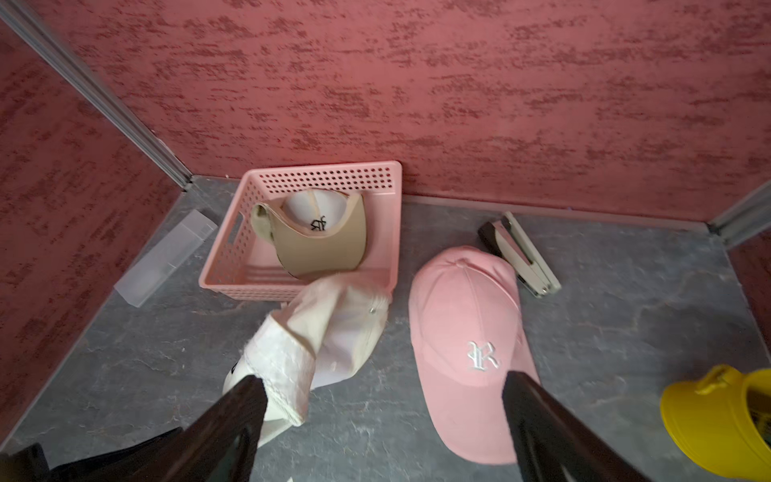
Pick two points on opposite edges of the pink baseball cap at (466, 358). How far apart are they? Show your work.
Real size ≈ 16.7 cm
Edge pixels: (418, 369), (528, 345)
Size in the image = sqrt((528 - 418)^2 + (369 - 345)^2) = 113 px
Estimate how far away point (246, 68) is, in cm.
45.4
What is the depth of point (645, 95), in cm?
34.9
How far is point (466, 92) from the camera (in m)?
0.40
